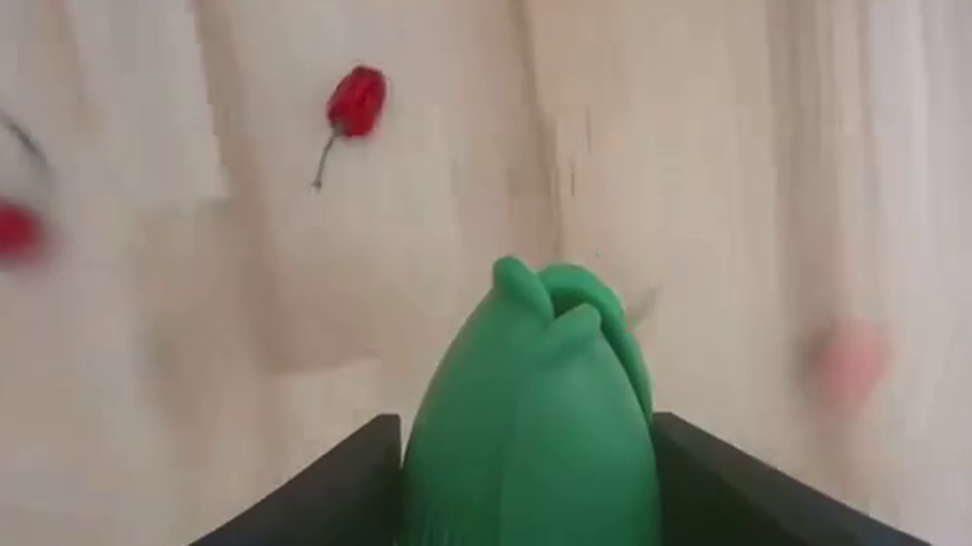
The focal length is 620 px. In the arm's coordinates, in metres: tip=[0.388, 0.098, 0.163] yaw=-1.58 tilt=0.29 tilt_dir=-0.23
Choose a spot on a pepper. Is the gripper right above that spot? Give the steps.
Pepper: at (356, 99)
Where the gripper would land: (526, 432)
Gap right in the picture ≈ -0.047 m
Gap up in the picture ≈ 0.101 m
Picture right, in the arm's axes = (cos(yaw), sin(yaw)) = (cos(-1.58), sin(-1.58)) = (-0.009, -1.000)
Picture up, in the arm's axes = (-sin(yaw), cos(yaw)) = (1.000, -0.009)
Move = gap right · picture right + gap up · picture up = -0.047 · (-0.009, -1.000) + 0.101 · (1.000, -0.009) = (0.101, 0.046) m
Goal = tip + move = (0.388, 0.098) + (0.101, 0.046) = (0.489, 0.144) m
Length of the move = √(0.101² + 0.046²) = 0.111 m
Lined up (within 0.02 m)? 0.111 ≥ 0.02, so no
